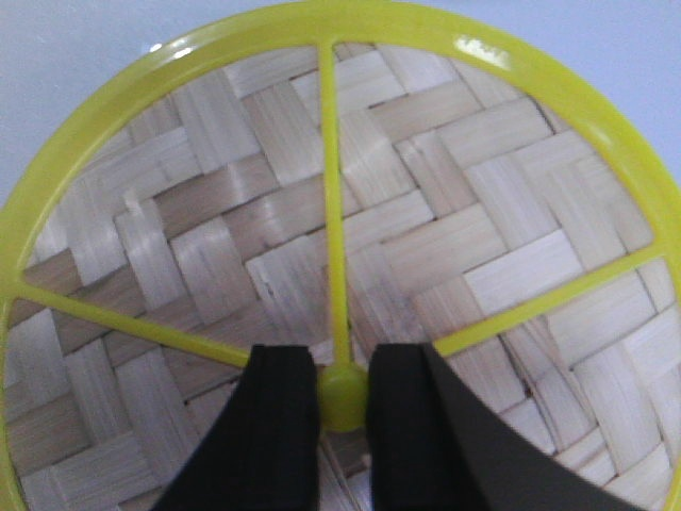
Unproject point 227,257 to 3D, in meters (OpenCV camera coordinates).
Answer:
(-0.028, 0.004, 0.135)

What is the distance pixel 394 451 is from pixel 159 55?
4.80 inches

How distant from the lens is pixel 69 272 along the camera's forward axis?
13.7 centimetres

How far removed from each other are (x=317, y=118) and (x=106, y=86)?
0.192 ft

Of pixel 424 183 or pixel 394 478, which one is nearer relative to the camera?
pixel 394 478

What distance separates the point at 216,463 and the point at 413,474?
3.0cm

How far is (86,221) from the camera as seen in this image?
0.458 ft

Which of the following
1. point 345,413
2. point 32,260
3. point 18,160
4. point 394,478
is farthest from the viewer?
point 18,160

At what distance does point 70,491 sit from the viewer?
12.6 centimetres

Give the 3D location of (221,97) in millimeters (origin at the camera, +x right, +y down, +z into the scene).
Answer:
(-32, -41, 148)

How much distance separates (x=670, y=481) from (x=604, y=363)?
0.109 feet

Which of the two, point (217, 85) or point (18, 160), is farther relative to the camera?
point (18, 160)

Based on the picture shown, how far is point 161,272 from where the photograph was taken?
0.441 ft

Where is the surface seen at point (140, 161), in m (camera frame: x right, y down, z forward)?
(-0.053, -0.022, 0.143)

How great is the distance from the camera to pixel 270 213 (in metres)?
0.138

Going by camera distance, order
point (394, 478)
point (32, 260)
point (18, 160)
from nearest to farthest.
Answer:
point (394, 478) → point (32, 260) → point (18, 160)

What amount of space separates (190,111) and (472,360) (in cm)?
10.1

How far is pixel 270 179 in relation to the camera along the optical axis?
0.461 feet

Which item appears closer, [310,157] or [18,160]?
[310,157]

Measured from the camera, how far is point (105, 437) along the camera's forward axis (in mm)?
127

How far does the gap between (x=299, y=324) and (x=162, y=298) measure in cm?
3.5

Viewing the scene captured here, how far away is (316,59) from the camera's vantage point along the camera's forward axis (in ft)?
0.498

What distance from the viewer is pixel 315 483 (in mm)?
87
